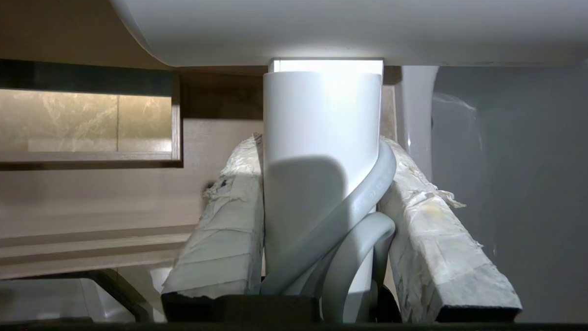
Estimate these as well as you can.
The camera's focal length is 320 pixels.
**Question:** What is the depth value of the point at x=554, y=100?
**Answer:** It's 91 cm away.

**Question:** What is the depth value of the point at x=172, y=193?
**Answer:** It's 80 cm away.

**Question:** What is the depth value of the point at x=100, y=255?
**Answer:** It's 60 cm away.

**Question:** What is the depth value of the point at x=491, y=89?
**Answer:** It's 103 cm away.

**Question:** What is the depth value of the point at x=135, y=305?
**Answer:** It's 83 cm away.

**Question:** What is the depth value of the point at x=109, y=285?
**Answer:** It's 79 cm away.

